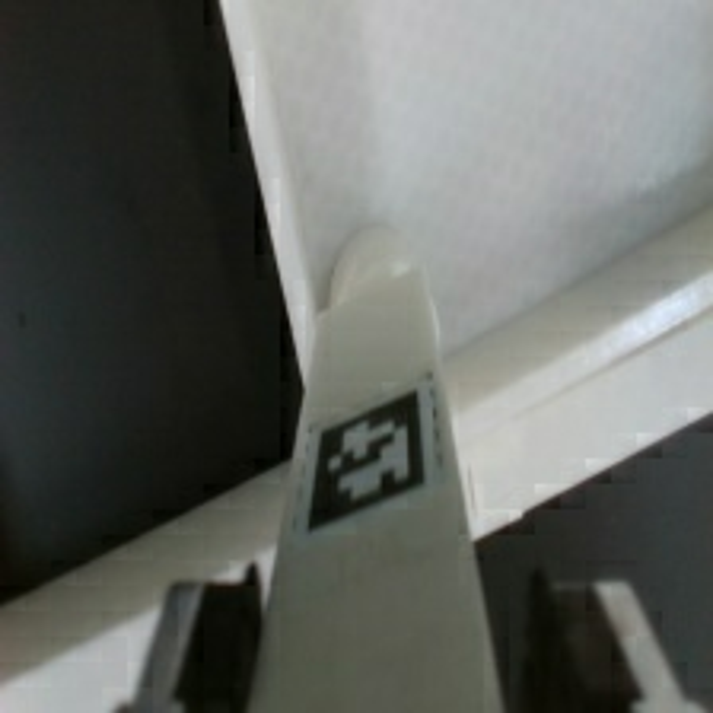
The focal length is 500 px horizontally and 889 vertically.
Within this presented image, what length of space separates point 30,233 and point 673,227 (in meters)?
0.22

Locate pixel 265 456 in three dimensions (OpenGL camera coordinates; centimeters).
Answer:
(-3.5, -2.2, -18.5)

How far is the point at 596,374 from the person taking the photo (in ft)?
0.53

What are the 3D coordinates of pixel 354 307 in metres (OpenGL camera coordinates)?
(-0.002, 0.007, -0.138)

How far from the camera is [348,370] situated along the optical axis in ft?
0.38

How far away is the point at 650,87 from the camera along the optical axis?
17.0 centimetres

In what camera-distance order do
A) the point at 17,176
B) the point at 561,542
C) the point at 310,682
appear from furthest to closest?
the point at 561,542 → the point at 17,176 → the point at 310,682

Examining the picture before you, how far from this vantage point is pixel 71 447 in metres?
0.18

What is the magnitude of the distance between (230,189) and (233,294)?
20mm

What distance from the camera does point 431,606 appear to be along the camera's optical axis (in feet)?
0.23

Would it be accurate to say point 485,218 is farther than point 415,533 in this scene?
Yes

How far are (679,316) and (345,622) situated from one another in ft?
0.46

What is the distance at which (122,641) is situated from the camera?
16.1 cm

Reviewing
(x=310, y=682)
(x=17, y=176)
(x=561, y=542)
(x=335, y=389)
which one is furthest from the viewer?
(x=561, y=542)

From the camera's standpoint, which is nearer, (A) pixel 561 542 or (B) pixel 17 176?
(B) pixel 17 176

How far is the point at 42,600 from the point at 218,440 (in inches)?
2.79

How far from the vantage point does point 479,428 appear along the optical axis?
0.528ft

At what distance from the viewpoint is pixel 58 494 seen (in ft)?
0.59

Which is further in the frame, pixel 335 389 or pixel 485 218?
pixel 485 218

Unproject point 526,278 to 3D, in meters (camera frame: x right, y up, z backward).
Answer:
(0.059, 0.014, -0.179)

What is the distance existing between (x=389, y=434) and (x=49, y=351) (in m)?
0.13

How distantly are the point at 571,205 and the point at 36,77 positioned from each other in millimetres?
173

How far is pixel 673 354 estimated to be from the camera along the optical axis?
16.4cm
